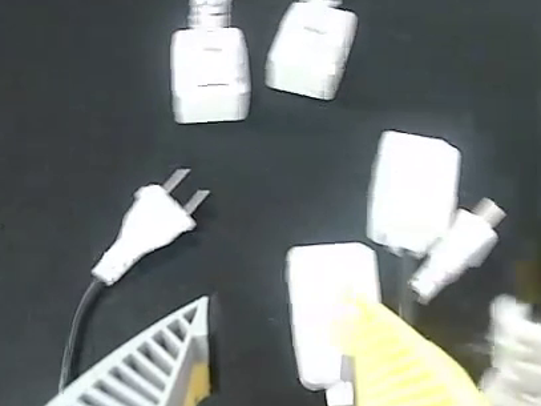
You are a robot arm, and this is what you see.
Compute the depth of pixel [461, 7] in camera coordinates. Report lengths in cm.
33.9 centimetres or so.
For my depth test, please say which of pixel [532, 52] and pixel [395, 273] is the farther object.
Pixel [532, 52] sits farther back.
how far away is pixel [27, 149] from pixel [461, 7]
Report lengths in cm.
Approximately 24.0 centimetres.
Of pixel [105, 404] and pixel [476, 316], which has the smaller depth?
I'd say pixel [105, 404].
Hey, which is nearer the camera, pixel [193, 382] or pixel [27, 149]?
Pixel [193, 382] is the nearer one.
What's the 3D distance pixel [193, 382] to pixel [105, 404], in cm?
Close to 2.2 centimetres.
From pixel [532, 52], how far is pixel [476, 316], in cm?
Roughly 16.1 centimetres.
